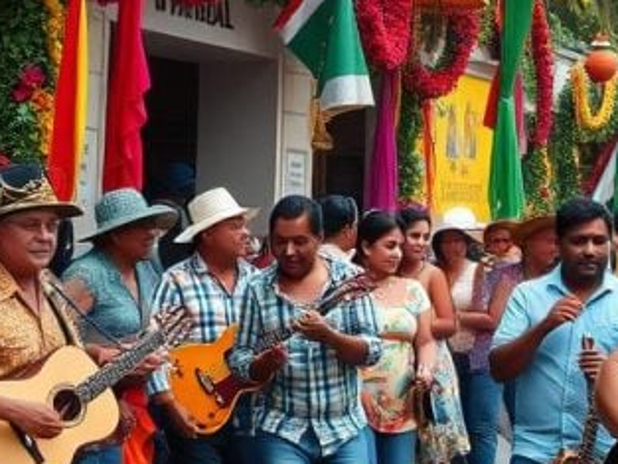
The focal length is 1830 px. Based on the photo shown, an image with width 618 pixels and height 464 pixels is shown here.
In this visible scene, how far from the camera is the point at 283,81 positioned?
1433cm

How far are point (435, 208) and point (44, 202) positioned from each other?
12298 millimetres

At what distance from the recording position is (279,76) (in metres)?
14.3

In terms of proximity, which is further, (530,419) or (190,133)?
(190,133)

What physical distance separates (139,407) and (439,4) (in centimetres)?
646

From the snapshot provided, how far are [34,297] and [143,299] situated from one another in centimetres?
209

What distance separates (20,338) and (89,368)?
0.32 m

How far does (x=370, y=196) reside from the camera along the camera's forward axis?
14030 mm

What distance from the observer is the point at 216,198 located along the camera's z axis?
27.8 feet

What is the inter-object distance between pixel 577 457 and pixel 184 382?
2179 millimetres

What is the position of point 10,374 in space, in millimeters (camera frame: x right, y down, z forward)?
(-1031, 491, 6300)

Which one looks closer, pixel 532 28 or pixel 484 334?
pixel 484 334

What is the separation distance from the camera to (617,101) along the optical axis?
23211 mm

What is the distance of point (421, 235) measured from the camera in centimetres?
1036

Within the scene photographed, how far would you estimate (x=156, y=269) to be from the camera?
9.38m

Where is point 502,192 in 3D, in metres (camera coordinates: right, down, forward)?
(1.59, -0.33, 15.10)

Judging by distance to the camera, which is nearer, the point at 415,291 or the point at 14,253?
the point at 14,253

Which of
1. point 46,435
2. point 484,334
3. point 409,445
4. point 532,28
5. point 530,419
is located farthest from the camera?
point 532,28

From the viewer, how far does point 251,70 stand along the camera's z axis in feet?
47.0

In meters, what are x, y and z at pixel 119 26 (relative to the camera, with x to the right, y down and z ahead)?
(-1.06, -1.14, 10.11)

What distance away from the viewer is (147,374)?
295 inches

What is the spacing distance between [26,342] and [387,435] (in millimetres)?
2988

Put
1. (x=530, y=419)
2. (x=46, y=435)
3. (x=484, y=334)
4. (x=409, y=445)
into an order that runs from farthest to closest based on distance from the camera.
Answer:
(x=484, y=334) → (x=409, y=445) → (x=530, y=419) → (x=46, y=435)
